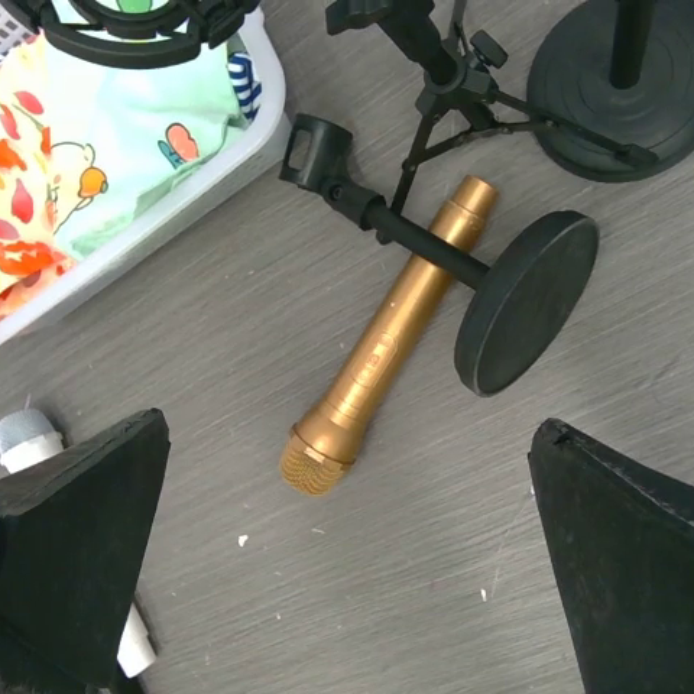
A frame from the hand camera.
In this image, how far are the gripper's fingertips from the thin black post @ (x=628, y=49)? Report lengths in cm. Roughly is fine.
28 centimeters

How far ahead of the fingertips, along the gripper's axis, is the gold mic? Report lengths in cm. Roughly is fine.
14 centimeters

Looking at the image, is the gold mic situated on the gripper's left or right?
left

